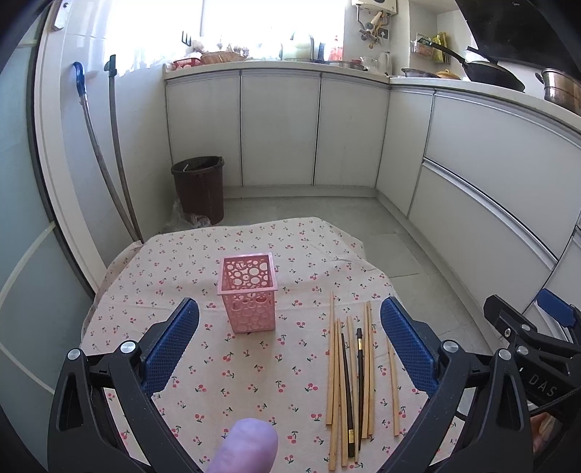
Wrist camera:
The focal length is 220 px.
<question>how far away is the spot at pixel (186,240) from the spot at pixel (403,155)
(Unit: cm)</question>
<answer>103.5cm</answer>
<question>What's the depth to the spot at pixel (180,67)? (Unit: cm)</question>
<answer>82.9cm</answer>
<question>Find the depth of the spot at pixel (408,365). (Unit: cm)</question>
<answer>7.3cm</answer>
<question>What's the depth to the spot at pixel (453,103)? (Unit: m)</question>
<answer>0.563m</answer>
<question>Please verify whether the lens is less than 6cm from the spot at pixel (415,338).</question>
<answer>No</answer>
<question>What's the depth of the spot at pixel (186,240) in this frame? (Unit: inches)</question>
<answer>19.9in</answer>
